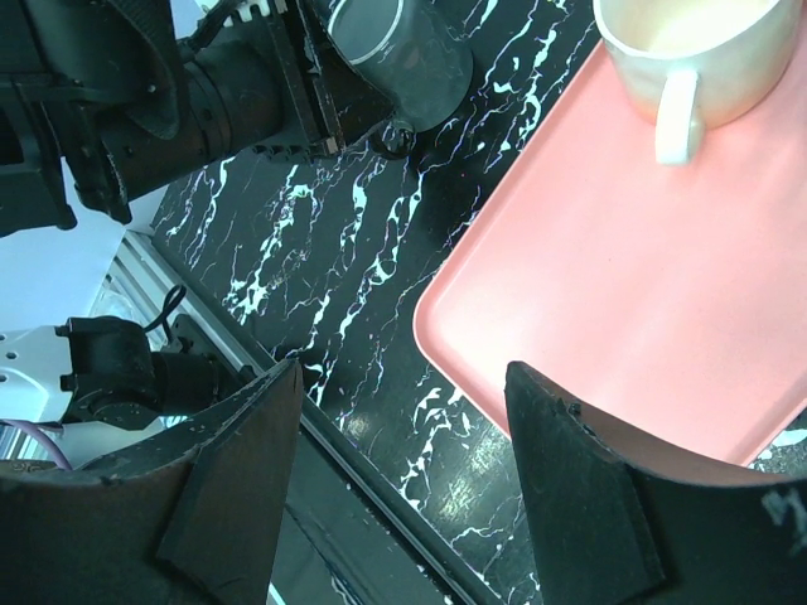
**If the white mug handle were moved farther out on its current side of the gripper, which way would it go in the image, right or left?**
right

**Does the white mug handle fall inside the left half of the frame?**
no

